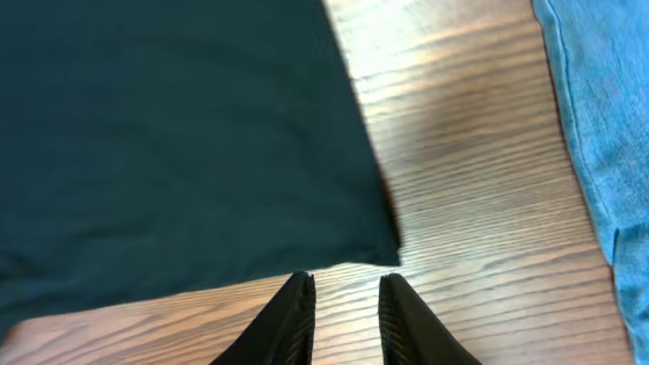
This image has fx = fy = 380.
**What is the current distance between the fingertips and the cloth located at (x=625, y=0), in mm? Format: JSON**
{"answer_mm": 217}

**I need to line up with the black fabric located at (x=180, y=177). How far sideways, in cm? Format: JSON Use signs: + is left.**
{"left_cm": 13.4}

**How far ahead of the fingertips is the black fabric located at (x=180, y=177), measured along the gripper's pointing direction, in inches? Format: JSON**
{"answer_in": 7.6}

